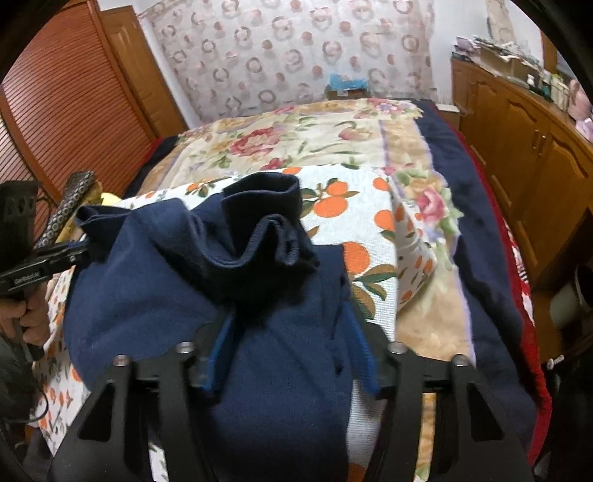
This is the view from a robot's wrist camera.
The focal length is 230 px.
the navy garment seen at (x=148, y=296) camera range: 105mm
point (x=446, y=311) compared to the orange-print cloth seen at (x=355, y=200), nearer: The orange-print cloth seen at (x=355, y=200)
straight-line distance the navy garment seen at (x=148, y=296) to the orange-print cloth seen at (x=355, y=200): 161mm
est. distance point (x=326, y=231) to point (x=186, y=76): 2307mm
